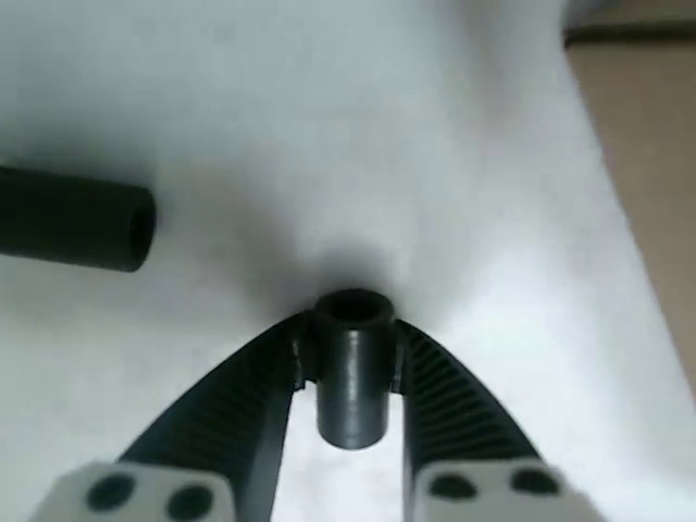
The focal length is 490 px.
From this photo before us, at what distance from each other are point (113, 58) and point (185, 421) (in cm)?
6.6

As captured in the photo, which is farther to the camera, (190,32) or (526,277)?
(526,277)

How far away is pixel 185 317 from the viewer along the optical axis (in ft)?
0.361

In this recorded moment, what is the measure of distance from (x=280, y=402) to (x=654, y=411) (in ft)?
0.309

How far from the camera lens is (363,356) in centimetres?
10.7

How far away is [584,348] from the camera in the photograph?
0.377ft

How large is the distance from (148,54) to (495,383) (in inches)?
3.98

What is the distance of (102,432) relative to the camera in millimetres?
125

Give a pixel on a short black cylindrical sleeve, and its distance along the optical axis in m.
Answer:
(353, 375), 0.108 m

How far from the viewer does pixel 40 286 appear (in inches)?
4.22

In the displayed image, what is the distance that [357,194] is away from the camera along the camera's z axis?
9.8 centimetres

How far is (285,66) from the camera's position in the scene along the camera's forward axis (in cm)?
8.8

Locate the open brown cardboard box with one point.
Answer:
(663,143)

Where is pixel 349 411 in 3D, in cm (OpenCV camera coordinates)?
(-0.2, 3.4, 11.2)

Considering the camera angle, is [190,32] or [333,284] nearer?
[190,32]

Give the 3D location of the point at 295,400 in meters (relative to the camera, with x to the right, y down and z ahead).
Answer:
(-0.016, 0.035, 0.125)

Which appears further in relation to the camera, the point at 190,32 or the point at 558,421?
the point at 558,421

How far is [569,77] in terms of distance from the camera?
0.295 ft

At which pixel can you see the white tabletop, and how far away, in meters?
[327, 109], 0.091 meters

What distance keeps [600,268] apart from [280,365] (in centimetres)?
7.2
